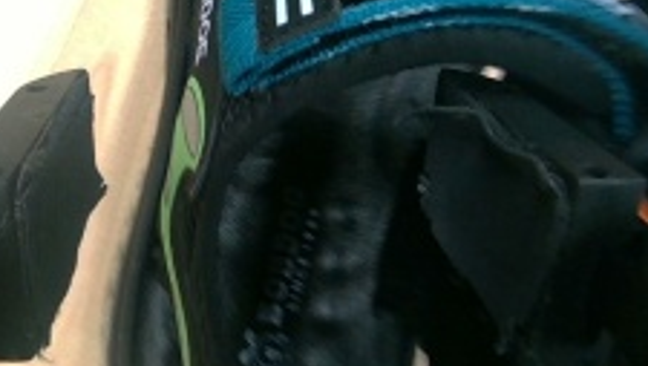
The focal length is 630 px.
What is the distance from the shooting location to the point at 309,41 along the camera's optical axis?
9.2cm

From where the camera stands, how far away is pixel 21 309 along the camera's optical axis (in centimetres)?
7.6

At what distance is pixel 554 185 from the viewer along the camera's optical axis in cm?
7.8

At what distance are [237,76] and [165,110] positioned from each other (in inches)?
2.56

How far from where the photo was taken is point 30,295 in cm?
7.6

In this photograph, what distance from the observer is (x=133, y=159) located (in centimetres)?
15.4

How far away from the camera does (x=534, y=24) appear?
0.09m

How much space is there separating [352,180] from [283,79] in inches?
2.16

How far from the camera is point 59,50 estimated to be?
15.0 centimetres

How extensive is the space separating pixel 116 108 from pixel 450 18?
0.09m

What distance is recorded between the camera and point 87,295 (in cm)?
15.2

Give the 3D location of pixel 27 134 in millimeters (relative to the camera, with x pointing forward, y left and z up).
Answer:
(81, 41, 7)

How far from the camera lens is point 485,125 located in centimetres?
9.0

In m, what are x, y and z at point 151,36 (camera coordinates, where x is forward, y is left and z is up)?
(0.154, 0.044, 0.038)

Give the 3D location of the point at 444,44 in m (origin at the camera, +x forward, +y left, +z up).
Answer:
(0.092, -0.017, 0.020)
